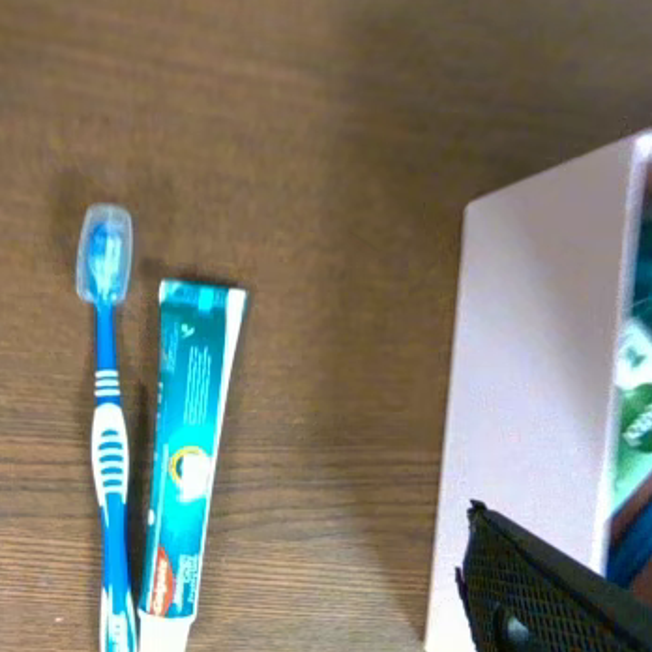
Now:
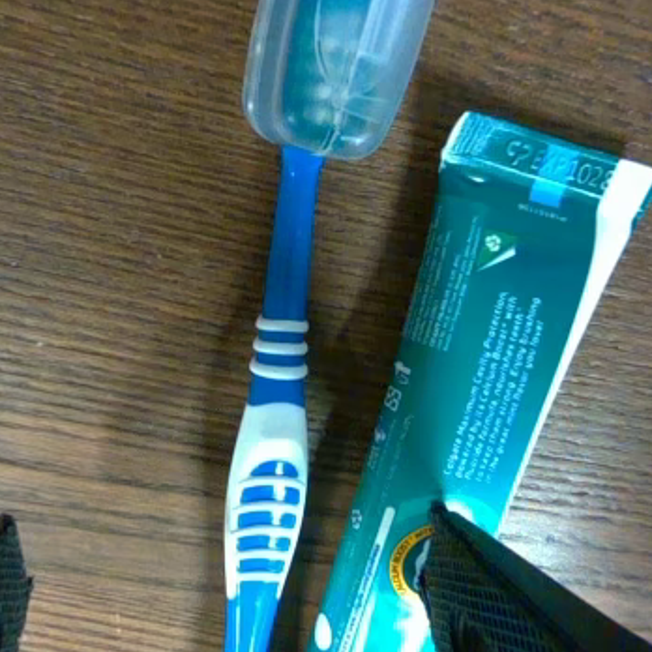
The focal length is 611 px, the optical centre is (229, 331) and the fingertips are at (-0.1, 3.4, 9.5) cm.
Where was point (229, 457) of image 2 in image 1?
[87, 432]
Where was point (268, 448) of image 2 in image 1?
[106, 424]
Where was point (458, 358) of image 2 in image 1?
[176, 374]
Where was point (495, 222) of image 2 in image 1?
[184, 320]
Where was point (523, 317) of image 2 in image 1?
[202, 355]
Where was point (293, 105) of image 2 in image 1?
[87, 287]
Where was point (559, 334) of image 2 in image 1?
[218, 361]
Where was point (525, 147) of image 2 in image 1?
[191, 290]
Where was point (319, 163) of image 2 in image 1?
[110, 308]
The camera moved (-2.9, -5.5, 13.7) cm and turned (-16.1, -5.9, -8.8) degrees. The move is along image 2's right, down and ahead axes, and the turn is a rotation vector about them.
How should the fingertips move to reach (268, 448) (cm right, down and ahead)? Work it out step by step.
Match in image 1: (106, 424)
Lens distortion: small
With the camera's turn undone = (106, 424) rotated by (16.1, 5.9, 8.8) degrees = (171, 237)
Parallax in y = 237 - 448 = -211 px
Pixels from centre = 237 - 331 = -94 px
Depth = (focal length * move down - pixels from centre * move ahead) / parallax = (611 * (-5.5) - (-94) * 13.7) / (-211) = (-3360.5 - (-1287.8)) / (-211) = -2072.7 / (-211) = 9.8 cm
Right of the camera = (x - centre x) * depth / focal length = (268 - 229) * 9.8 / 611 = 0.6 cm
Down from the camera = (y - centre y) * depth / focal length = (448 - 331) * 9.8 / 611 = 1.9 cm
From the fingertips = (right, down, depth) - fingertips = (0.6, 1.9, 9.8) - (-0.1, 3.4, 9.5) = (0.7, -1.5, 0.3) cm
Between the fingers? maybe
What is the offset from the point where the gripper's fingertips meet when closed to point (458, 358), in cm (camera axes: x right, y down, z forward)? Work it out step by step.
Match in image 1: (176, 374)
Lens distortion: small
With the camera's turn undone = (176, 374) rotated by (16.1, 5.9, 8.8) degrees = (246, 197)
Parallax in x = 246 - 458 = -212 px
Pixels from centre = 246 - 229 = 17 px
Depth = (focal length * move right - pixels from centre * move ahead) / parallax = (611 * (-2.9) - 17 * 13.7) / (-212) = (-1771.9 - 232.9) / (-212) = -2004.8 / (-212) = 9.5 cm
Right of the camera = (x - centre x) * depth / focal length = (458 - 229) * 9.5 / 611 = 3.6 cm
Down from the camera = (y - centre y) * depth / focal length = (358 - 331) * 9.5 / 611 = 0.4 cm
From the fingertips = (right, down, depth) - fingertips = (3.6, 0.4, 9.5) - (-0.1, 3.4, 9.5) = (3.7, -3.0, 0.0) cm
Between the fingers? no
